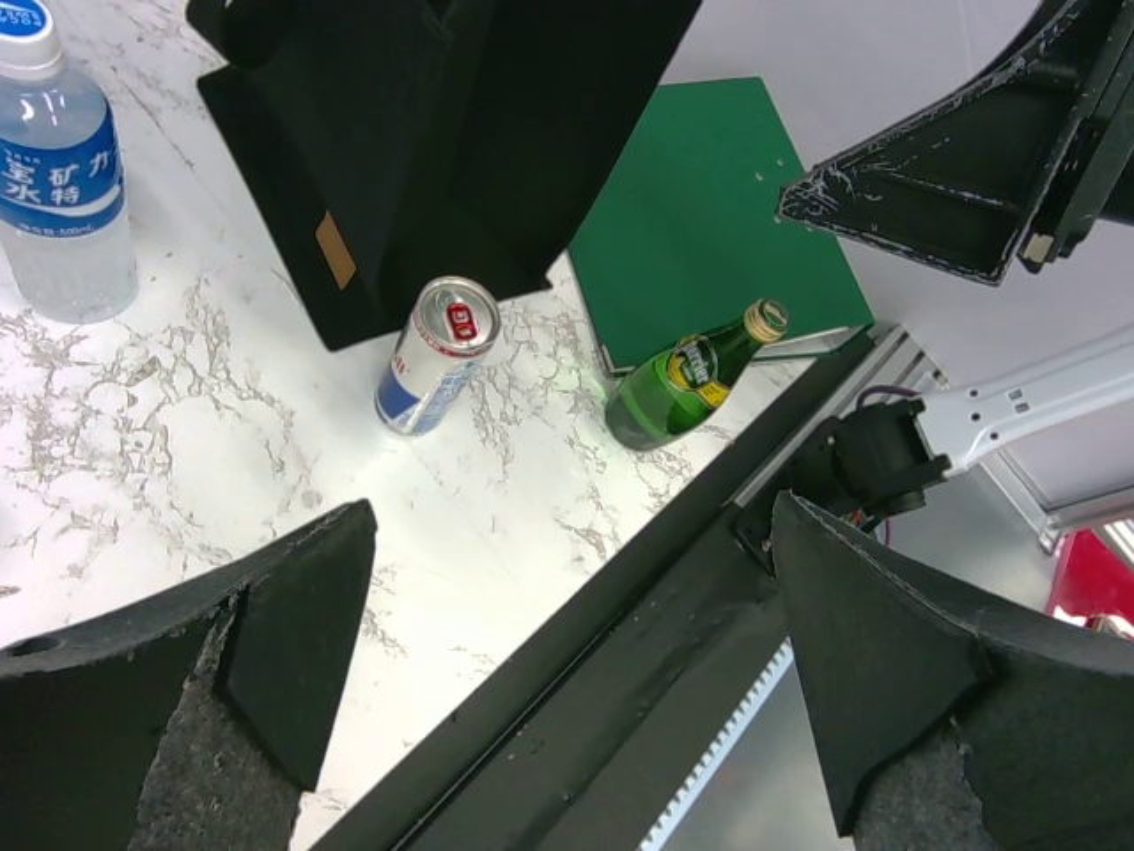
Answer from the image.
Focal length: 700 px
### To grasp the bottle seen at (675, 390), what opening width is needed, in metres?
0.06 m.

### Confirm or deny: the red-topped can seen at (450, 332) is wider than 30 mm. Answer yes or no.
Yes.

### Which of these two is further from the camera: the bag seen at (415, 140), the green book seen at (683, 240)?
The green book.

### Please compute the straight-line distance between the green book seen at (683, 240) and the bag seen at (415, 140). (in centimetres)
37 cm.

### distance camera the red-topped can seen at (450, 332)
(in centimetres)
40 cm.

